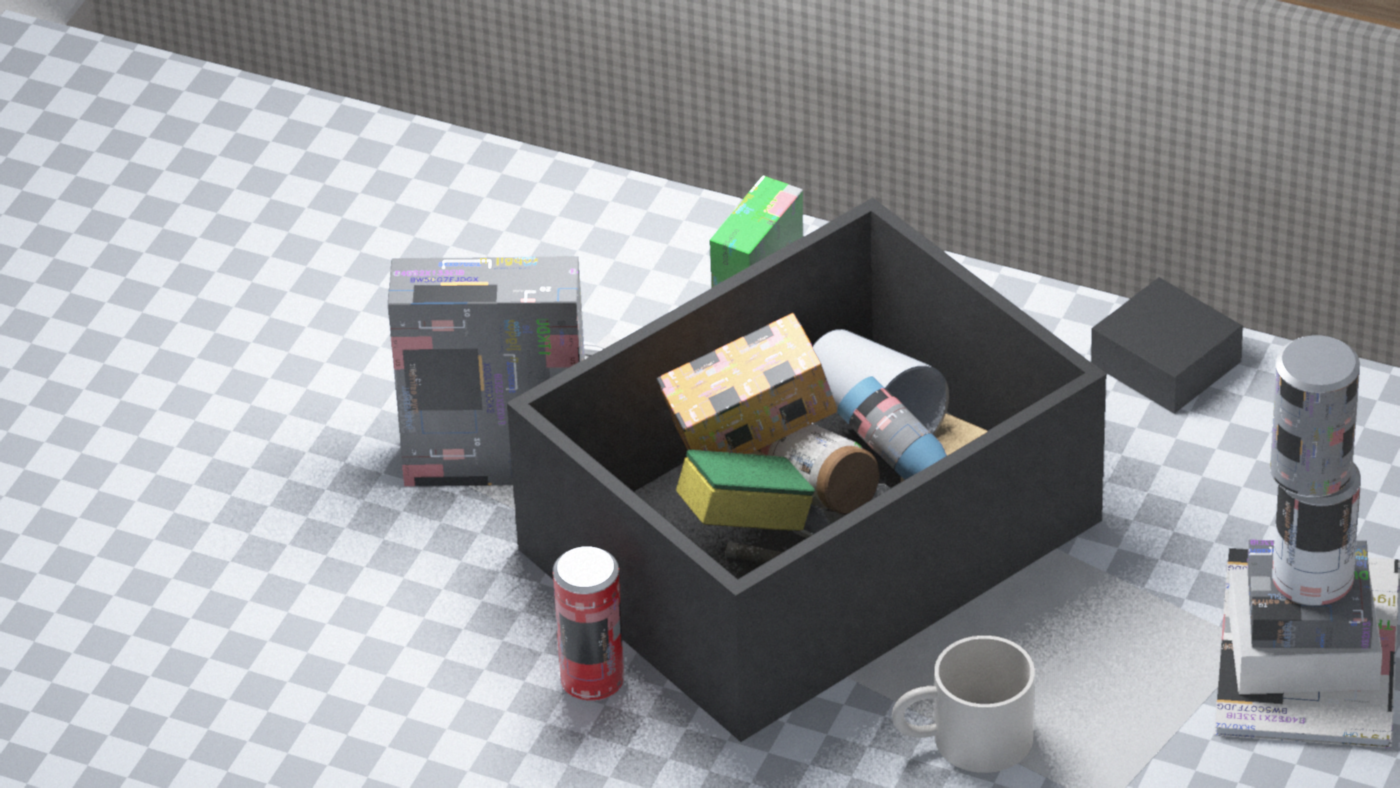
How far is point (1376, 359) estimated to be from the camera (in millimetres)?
4869

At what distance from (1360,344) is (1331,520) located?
661mm

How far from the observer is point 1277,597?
4.31 m

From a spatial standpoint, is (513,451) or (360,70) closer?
(513,451)

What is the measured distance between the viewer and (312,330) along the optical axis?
185.58 inches

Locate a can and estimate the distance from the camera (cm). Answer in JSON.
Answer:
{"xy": [1316, 544], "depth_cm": 424.5}

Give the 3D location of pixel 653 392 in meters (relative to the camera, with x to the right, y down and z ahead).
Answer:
(-0.040, -0.001, 4.487)

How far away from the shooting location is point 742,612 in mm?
4228

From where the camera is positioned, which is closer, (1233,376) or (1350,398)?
(1350,398)

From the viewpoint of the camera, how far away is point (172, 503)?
4.55 meters

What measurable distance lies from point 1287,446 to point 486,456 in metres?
0.74

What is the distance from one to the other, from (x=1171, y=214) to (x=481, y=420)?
738mm

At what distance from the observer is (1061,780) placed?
428.2 centimetres

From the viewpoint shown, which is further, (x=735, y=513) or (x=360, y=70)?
(x=360, y=70)

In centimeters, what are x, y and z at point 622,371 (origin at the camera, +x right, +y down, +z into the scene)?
(-6.5, -1.9, 444.3)

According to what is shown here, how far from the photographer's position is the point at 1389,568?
4.44m

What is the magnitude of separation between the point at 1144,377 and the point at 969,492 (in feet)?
1.04

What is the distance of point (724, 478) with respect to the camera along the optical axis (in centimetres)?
434.1
